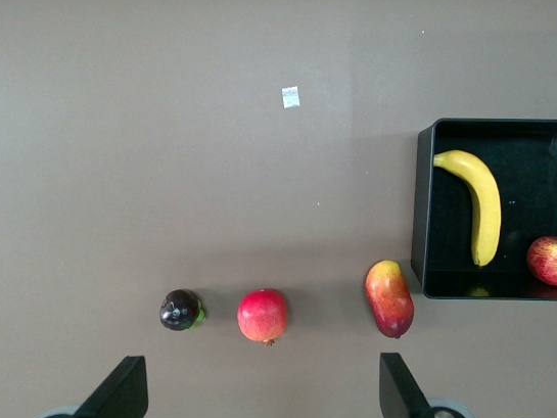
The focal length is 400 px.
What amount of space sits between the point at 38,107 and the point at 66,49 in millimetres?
102

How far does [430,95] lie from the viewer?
587 mm

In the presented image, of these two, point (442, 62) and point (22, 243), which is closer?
point (442, 62)

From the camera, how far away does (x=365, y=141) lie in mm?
603

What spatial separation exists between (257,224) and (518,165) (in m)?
0.415

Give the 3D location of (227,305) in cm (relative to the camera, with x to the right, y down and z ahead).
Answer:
(-8.4, 15.9, 65.7)

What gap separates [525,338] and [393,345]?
0.712ft

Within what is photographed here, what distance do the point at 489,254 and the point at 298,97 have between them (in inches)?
14.58

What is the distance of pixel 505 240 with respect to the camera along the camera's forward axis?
613mm

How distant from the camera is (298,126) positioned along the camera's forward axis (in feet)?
1.986

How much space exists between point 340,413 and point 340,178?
405 mm

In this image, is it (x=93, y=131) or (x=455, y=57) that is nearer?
(x=455, y=57)

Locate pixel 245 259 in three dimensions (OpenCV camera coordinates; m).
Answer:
(-0.052, 0.081, 0.642)

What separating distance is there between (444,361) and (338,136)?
412 millimetres

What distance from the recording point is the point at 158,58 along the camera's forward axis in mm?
604

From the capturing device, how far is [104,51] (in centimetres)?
60.9

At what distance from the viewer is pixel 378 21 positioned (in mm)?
576

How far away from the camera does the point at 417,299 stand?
636 millimetres

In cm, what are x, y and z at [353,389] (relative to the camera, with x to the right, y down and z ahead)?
(12.7, 30.8, 66.5)

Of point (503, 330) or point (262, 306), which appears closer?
point (262, 306)

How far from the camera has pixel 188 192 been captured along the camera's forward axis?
63.2 cm

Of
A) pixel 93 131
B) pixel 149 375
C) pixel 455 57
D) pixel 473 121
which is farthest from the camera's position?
pixel 149 375

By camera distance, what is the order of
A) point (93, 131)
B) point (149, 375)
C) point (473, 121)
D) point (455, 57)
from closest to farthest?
point (473, 121)
point (455, 57)
point (93, 131)
point (149, 375)
